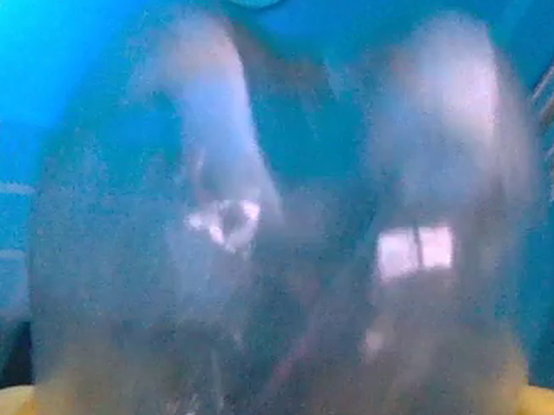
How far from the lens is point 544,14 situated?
38.2cm

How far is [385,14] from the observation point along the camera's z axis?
12.69 inches

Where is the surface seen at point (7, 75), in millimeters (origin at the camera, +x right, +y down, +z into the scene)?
(-102, -50, 247)

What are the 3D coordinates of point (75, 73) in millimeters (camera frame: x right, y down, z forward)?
(-80, -53, 260)

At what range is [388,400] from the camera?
0.07 metres

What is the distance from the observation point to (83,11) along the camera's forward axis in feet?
0.81

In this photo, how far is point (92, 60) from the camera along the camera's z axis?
26.0 cm

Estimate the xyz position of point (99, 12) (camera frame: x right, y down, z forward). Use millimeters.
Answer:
(-68, -75, 250)

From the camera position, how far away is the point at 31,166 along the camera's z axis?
275 mm

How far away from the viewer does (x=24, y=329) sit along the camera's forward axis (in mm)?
328

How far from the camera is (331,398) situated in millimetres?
71

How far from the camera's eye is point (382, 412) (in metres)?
0.07
